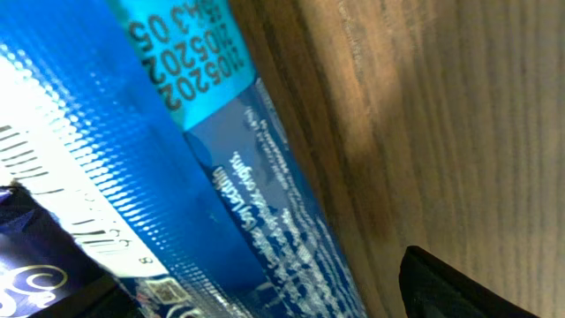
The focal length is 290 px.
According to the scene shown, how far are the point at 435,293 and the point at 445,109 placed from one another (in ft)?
0.17

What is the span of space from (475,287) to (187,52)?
3.05 inches

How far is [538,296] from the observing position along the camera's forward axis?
0.409ft

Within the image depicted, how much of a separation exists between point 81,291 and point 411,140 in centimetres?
9.3

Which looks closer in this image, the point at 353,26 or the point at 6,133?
the point at 6,133

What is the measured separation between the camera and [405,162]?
8.9 centimetres

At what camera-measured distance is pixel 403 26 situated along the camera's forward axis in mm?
73

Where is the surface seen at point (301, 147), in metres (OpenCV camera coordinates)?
(0.005, -0.004, 0.083)

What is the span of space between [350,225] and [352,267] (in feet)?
0.06

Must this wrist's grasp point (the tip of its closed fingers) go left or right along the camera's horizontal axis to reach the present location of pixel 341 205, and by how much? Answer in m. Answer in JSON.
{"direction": "right", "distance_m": 0.019}

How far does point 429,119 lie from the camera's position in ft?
0.28

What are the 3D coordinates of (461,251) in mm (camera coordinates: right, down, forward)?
(67, 35, 108)

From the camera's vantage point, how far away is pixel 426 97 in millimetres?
81

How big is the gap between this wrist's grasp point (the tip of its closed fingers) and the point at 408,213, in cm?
4.6

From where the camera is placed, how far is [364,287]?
110mm

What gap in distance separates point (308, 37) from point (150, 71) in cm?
4.6

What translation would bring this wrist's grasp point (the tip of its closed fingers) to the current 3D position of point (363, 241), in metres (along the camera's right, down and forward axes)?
(0.029, -0.005, 0.005)

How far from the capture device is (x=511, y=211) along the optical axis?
0.10 meters

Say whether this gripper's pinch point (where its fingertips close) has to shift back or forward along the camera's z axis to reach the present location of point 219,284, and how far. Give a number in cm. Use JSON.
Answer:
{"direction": "back", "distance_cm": 4.7}

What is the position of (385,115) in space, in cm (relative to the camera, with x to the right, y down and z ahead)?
(2.9, -1.3, 8.2)

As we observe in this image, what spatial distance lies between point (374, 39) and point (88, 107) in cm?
6.6

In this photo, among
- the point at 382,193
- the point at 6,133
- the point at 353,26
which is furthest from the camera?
the point at 382,193

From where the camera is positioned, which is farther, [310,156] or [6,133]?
[310,156]

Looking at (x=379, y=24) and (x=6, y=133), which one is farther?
(x=379, y=24)

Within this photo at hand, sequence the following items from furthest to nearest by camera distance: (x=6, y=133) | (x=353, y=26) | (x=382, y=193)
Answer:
(x=382, y=193)
(x=353, y=26)
(x=6, y=133)

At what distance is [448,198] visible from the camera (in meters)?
0.10

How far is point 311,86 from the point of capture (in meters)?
0.08
